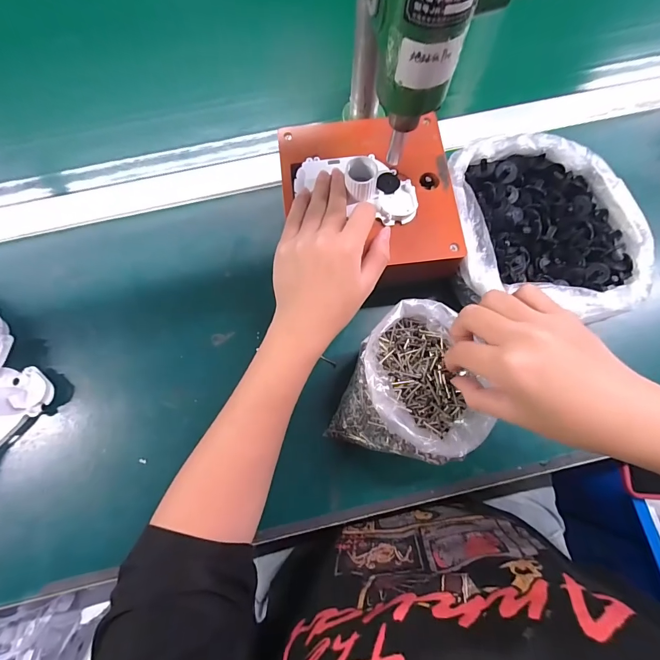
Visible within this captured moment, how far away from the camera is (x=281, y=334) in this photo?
28.8cm

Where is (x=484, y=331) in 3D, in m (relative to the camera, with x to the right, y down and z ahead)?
(0.101, 0.001, 0.240)

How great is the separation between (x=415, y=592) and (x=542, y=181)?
360mm

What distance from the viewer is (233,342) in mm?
374

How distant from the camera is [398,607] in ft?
0.707

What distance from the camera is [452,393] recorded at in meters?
0.291

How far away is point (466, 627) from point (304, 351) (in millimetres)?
192

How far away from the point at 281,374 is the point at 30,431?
25.9 cm

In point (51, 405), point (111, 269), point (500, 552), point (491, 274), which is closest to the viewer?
point (500, 552)

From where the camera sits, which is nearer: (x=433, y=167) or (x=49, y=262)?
(x=433, y=167)

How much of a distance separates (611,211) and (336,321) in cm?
27.8

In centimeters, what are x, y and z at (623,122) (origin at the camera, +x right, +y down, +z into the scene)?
(34.5, -24.4, 43.1)

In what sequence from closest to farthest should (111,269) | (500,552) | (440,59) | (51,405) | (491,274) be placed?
(440,59), (500,552), (491,274), (51,405), (111,269)

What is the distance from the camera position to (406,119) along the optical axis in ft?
0.790

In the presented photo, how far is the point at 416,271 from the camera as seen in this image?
385 mm

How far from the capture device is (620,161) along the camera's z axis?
42.2 centimetres

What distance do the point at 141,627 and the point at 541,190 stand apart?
1.522 feet

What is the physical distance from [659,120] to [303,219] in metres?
0.457

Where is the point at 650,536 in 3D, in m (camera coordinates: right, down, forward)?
(0.402, 0.259, 0.460)

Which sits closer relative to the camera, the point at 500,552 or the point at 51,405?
the point at 500,552

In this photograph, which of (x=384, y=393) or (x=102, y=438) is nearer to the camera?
(x=384, y=393)

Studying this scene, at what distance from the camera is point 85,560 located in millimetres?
317

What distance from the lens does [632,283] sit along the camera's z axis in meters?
0.333
